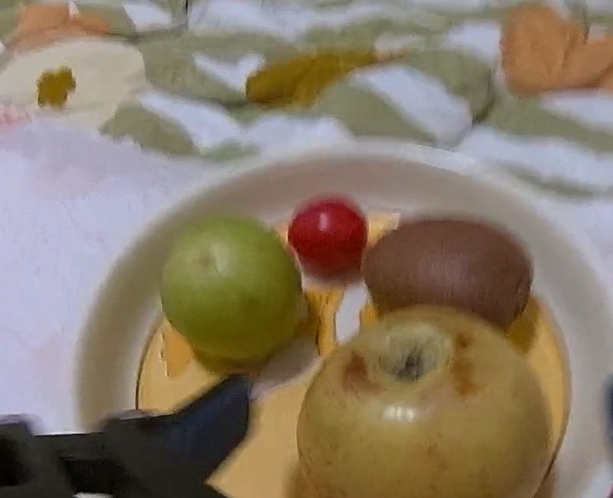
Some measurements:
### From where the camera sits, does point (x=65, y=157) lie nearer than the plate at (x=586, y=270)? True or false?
false

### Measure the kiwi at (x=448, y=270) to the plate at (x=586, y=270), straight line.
5.4 centimeters

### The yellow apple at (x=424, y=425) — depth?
12.8 centimeters

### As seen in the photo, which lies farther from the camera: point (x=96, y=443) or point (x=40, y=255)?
point (x=40, y=255)

